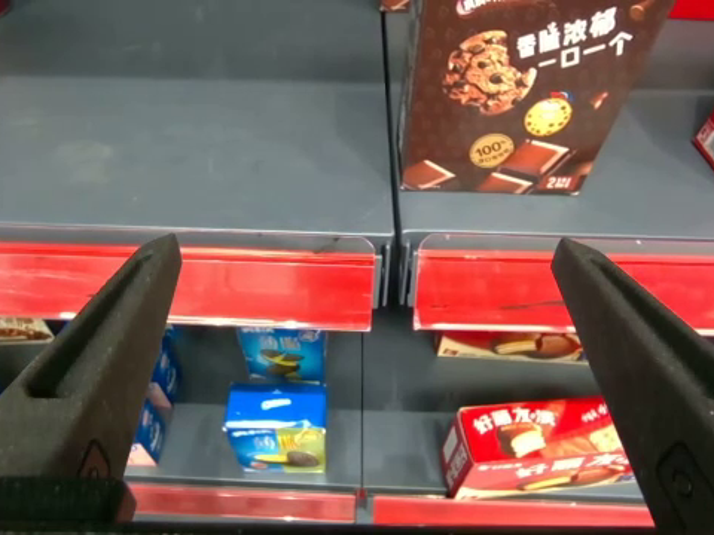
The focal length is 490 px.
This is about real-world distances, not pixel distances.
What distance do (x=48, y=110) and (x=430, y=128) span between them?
0.228 meters

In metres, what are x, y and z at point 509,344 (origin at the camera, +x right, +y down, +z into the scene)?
(0.182, 0.092, 0.594)

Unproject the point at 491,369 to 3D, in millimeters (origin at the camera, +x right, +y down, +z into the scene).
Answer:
(163, 124, 601)

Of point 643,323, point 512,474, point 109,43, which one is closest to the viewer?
point 643,323

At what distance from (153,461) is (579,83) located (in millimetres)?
490

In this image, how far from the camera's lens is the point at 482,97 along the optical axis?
203 mm

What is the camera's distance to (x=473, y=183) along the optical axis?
23.7 centimetres

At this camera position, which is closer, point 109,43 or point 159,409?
point 109,43

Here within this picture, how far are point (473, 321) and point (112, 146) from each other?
212 millimetres

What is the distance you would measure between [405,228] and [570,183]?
8.3cm

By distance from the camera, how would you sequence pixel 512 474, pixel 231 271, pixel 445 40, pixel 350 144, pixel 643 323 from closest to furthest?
pixel 643 323 → pixel 445 40 → pixel 231 271 → pixel 350 144 → pixel 512 474

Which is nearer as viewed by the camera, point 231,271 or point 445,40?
point 445,40

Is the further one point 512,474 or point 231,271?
point 512,474

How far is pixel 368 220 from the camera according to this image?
230 millimetres

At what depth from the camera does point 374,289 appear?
0.227 meters

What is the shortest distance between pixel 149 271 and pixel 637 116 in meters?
0.289

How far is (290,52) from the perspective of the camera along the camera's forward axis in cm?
32.8

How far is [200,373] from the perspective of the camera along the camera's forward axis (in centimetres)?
56.0

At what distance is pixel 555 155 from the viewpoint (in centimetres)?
22.5

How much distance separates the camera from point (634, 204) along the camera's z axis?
0.790 feet

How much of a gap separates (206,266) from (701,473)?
0.627ft

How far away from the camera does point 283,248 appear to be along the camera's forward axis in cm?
22.1

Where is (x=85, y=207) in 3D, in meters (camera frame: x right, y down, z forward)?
(-0.132, -0.029, 0.230)
